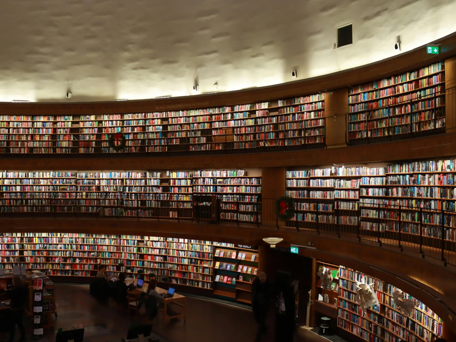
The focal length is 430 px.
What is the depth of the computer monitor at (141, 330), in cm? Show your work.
Endpoints: (127, 331), (151, 331)
Real size: about 34.8 cm
Apparent size = 151 - 127 = 24 px
Distance = focal length * real size / apparent size = 430 * 34.8 / 24 = 623.5 cm
